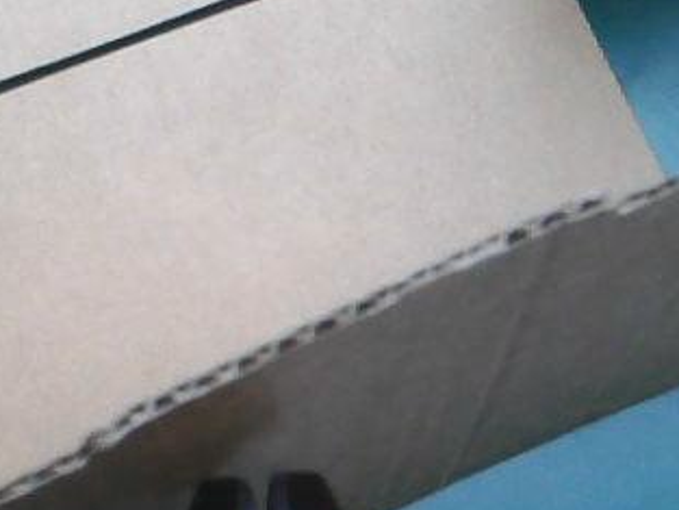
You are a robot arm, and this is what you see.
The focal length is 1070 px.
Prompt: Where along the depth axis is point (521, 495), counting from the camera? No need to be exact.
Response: Roughly 0.20 m.

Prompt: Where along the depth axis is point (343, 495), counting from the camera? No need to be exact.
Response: Roughly 0.16 m.

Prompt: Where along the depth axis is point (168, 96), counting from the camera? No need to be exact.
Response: Roughly 0.21 m.

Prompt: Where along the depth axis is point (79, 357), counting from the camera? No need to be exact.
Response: Roughly 0.19 m.

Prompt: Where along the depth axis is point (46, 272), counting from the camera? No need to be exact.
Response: Roughly 0.20 m.

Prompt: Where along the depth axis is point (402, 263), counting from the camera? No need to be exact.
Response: Roughly 0.21 m.

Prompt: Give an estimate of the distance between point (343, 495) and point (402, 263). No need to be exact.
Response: I get 0.06 m.

